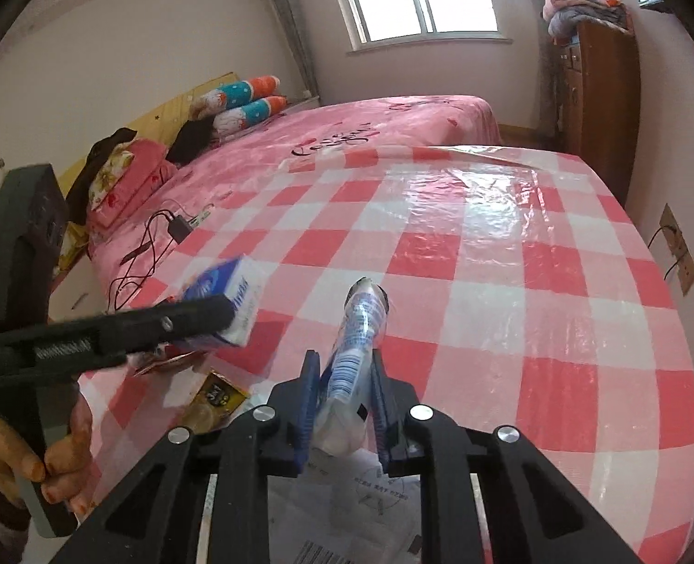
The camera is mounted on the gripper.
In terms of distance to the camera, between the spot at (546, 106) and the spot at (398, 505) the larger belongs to the spot at (546, 106).
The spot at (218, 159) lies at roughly 134.2 cm from the camera.
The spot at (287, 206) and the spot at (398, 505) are 35.9 cm apart.
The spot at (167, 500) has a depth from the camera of 3.8 cm.
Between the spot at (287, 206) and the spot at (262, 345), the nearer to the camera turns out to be the spot at (262, 345).
